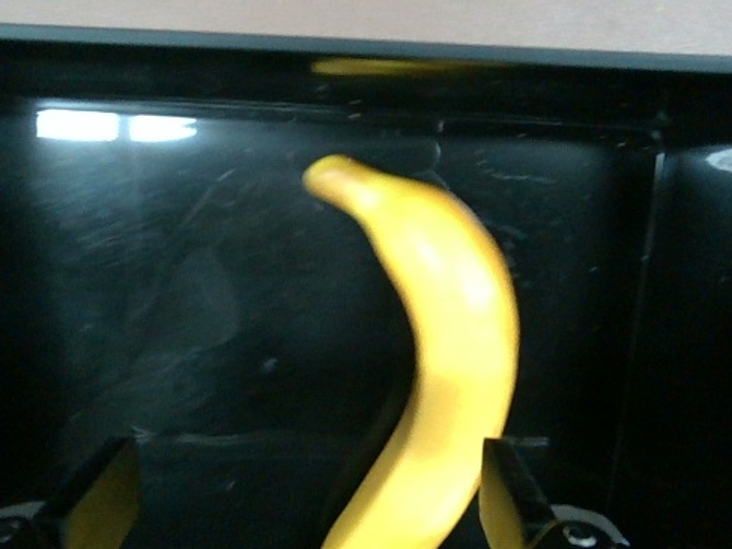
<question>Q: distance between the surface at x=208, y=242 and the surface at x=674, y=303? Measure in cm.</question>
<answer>18.3</answer>
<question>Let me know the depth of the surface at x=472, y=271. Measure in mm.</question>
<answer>200</answer>
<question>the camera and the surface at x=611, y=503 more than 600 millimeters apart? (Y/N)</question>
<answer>N</answer>
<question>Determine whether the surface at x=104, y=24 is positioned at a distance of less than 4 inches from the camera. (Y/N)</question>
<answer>N</answer>
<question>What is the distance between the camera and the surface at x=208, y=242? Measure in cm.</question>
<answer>23.9</answer>
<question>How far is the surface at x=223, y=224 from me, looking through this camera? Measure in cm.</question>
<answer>23.7</answer>
